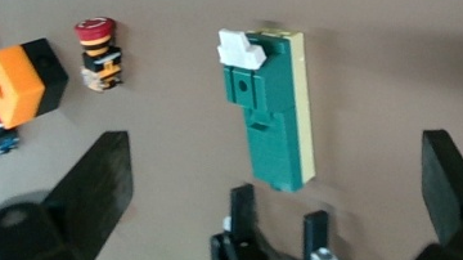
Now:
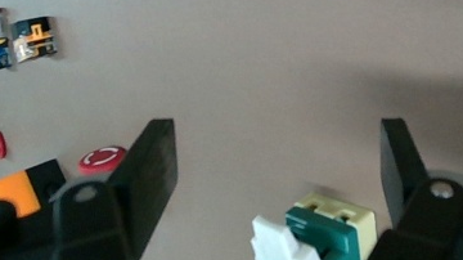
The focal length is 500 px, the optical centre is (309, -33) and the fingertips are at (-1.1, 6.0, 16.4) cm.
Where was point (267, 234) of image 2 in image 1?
[229, 38]
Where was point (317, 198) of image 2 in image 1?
[263, 28]
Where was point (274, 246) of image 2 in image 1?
[234, 45]
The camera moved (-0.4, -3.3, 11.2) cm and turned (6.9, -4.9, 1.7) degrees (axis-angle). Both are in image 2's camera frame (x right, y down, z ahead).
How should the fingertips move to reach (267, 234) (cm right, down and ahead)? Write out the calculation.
Match in image 1: (229, 38)
Lens distortion: small
Without the rotation = (229, 38) rotated by (-6.9, 4.9, -1.7) degrees = (274, 102)
Shift in y = 102 − 234 = -132 px
Pixels from centre = 102 − (-33) = 135 px
Depth = (focal length × move down − pixels from centre × move ahead) ÷ shift = (500 × (-3.3) − 135 × 11.2) ÷ (-132) = (-1650 − 1512) ÷ (-132) = -3162 ÷ (-132) = 24.0 cm
Right of the camera = (x − centre x) × depth ÷ focal length = (267 − 309) × 24.0 ÷ 500 = -2.0 cm
Down from the camera = (y − centre y) × depth ÷ focal length = (234 − (-33)) × 24.0 ÷ 500 = 12.8 cm
Offset = (right, down, depth) − fingertips = (-2.0, 12.8, 24.0) − (-1.1, 6.0, 16.4) = (-0.9, 6.8, 7.6) cm
Would the fingertips close on that exact spot? no
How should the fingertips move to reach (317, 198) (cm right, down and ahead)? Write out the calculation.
Match in image 1: (263, 28)
Lens distortion: small
Without the rotation = (263, 28) rotated by (-6.9, 4.9, -1.7) degrees = (308, 91)
Shift in y = 91 − 198 = -107 px
Pixels from centre = 91 − (-33) = 124 px
Depth = (focal length × move down − pixels from centre × move ahead) ÷ shift = (500 × (-3.3) − 124 × 11.2) ÷ (-107) = (-1650 − 1388.8) ÷ (-107) = -3038.8 ÷ (-107) = 28.4 cm
Right of the camera ≈ 0.4 cm
Down from the camera ≈ 13.3 cm
Offset = (right, down, depth) − fingertips = (0.4, 13.3, 28.4) − (-1.1, 6.0, 16.4) = (1.5, 7.3, 12.0) cm
Would the fingertips close on that exact spot? no
